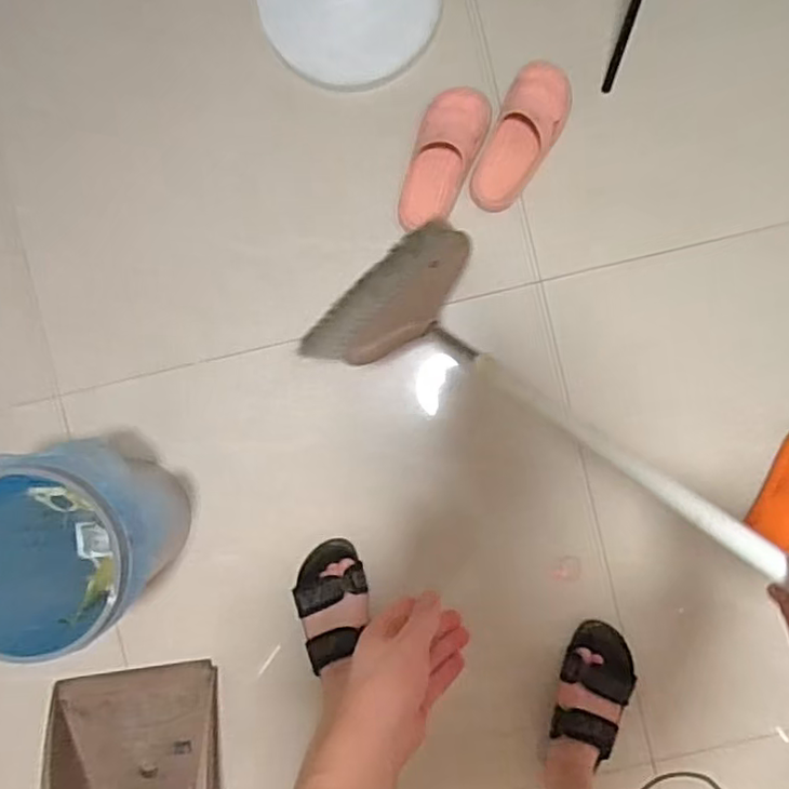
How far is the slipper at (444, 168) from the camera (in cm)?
102.2
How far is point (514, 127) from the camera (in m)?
0.993
